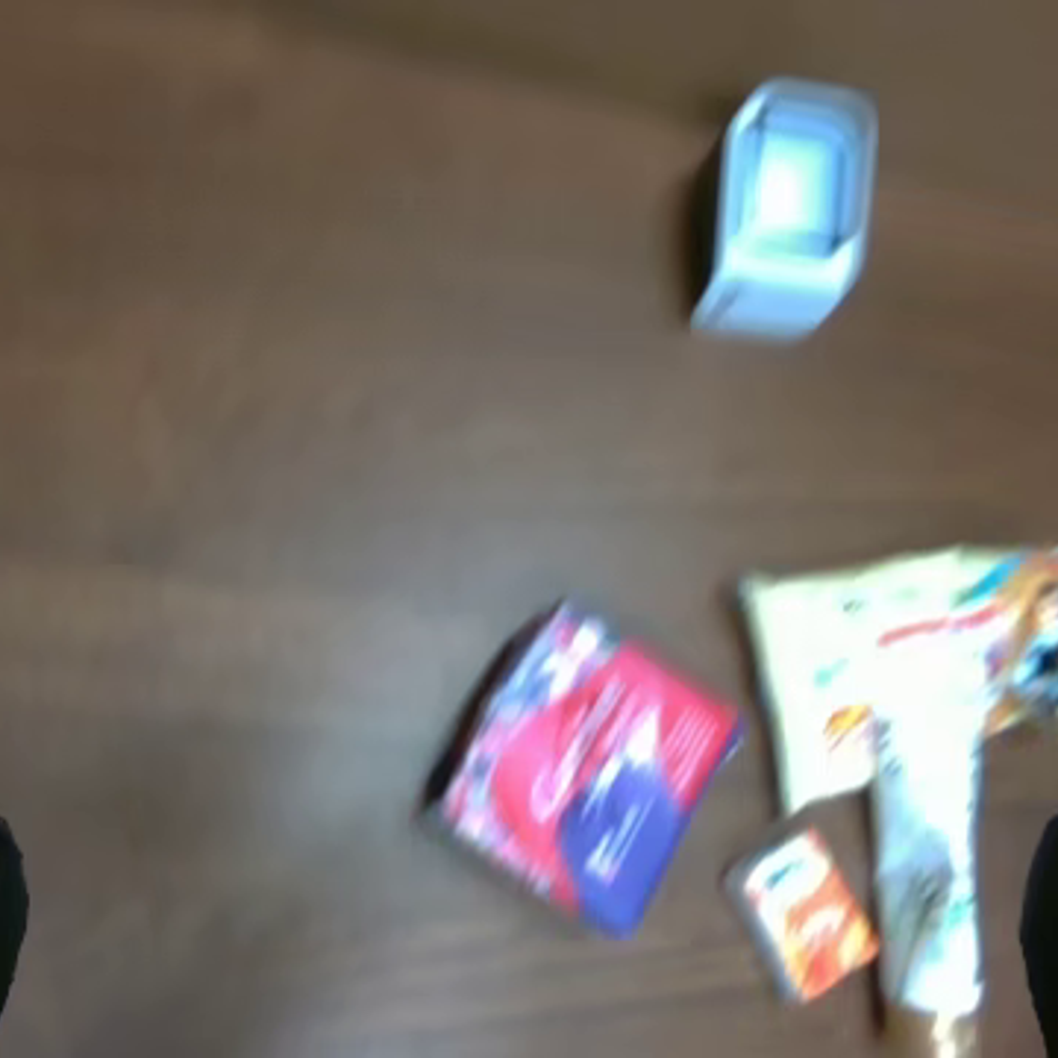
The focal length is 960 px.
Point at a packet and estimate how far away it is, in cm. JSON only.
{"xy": [571, 780], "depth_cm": 47.2}
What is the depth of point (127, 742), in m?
0.488
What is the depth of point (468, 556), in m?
0.553
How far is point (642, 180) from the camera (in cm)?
64.8
